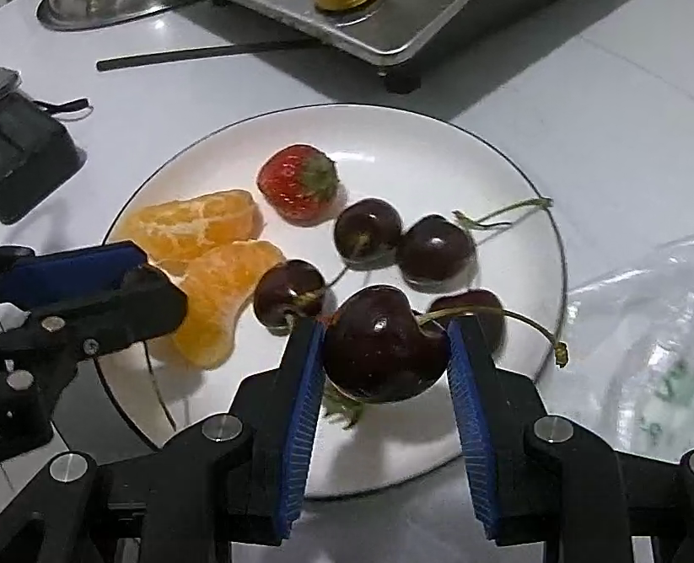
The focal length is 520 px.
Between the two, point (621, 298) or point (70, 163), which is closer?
point (621, 298)

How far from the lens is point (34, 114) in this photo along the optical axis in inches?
11.23

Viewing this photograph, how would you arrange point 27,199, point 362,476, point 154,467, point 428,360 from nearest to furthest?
point 154,467 < point 428,360 < point 362,476 < point 27,199

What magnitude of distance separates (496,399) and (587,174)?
7.94 inches

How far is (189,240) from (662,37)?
395 mm

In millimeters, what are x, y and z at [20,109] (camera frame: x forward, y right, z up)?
(290, -227, 107)

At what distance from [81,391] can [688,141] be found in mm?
353

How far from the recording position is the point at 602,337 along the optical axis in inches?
7.27

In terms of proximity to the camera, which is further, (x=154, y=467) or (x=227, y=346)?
(x=227, y=346)

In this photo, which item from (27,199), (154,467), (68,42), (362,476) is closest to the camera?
(154,467)

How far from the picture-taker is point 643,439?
16.3 centimetres

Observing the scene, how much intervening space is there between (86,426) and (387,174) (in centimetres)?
17.7

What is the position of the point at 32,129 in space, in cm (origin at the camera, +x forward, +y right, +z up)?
(27.3, -20.1, 8.6)

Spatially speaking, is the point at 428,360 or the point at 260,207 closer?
the point at 428,360

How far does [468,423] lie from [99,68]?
1.318ft

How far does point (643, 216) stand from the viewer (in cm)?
22.9

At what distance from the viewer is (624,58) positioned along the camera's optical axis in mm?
317

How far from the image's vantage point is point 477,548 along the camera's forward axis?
15.1 cm

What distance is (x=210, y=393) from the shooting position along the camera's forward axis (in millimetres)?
188

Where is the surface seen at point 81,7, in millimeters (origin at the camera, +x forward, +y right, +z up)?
(458, -301, 286)

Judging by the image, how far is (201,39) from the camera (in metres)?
0.378

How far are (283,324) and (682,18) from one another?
1.460 feet

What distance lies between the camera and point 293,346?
111mm
